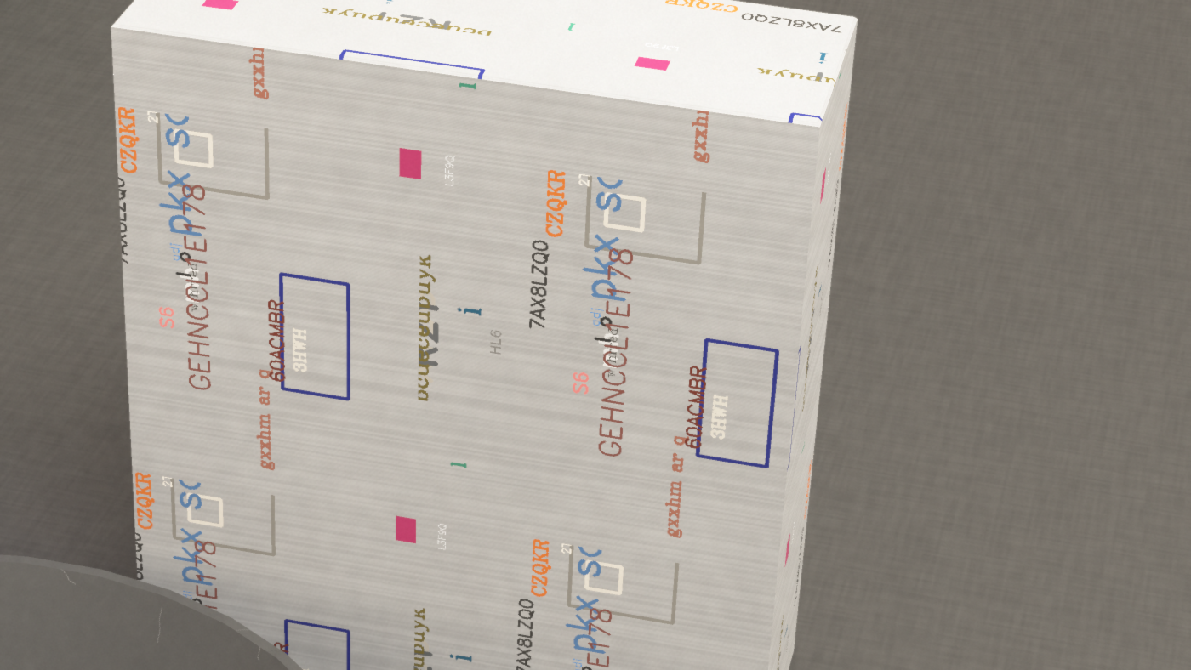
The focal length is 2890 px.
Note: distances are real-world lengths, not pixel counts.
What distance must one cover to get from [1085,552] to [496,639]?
0.205m

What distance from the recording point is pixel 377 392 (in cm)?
73.9

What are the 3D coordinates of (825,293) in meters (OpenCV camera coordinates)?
(0.060, -0.011, 0.753)

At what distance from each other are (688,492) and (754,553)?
0.024 meters

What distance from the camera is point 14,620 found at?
77.4 centimetres

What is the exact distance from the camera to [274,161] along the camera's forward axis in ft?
2.330

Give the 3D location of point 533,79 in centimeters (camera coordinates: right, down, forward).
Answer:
(-1.5, -6.1, 68.5)

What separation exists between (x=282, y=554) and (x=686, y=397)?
127 mm

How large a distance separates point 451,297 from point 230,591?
11.9cm

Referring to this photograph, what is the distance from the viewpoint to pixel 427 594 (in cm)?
76.8

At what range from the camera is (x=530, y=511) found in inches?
29.41

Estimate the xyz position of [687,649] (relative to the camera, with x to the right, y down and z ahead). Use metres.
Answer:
(0.024, 0.082, 0.759)

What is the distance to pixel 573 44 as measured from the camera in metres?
0.702

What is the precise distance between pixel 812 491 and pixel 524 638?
159mm

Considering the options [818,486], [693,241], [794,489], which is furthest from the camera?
[818,486]

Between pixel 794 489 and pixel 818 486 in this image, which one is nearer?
pixel 794 489

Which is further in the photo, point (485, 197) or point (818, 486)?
point (818, 486)

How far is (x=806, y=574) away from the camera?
0.861 m

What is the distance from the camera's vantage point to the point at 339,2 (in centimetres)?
71.6

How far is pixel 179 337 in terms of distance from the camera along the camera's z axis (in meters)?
0.744

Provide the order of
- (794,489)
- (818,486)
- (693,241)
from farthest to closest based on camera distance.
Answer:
1. (818,486)
2. (794,489)
3. (693,241)

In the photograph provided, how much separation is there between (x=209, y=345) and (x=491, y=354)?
7.5cm
